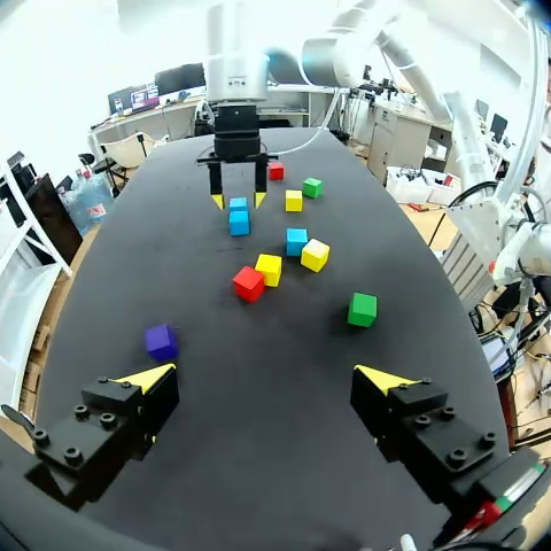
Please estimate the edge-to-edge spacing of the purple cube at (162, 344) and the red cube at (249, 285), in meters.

0.097

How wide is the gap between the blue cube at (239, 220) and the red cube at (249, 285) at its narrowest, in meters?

0.101

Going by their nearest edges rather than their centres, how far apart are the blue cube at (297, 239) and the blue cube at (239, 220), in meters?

0.067

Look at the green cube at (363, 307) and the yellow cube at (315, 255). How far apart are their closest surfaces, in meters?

0.070

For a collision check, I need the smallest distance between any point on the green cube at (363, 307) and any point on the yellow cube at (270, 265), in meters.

0.098

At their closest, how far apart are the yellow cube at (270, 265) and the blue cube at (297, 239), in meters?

0.031

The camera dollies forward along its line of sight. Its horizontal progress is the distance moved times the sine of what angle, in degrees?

40

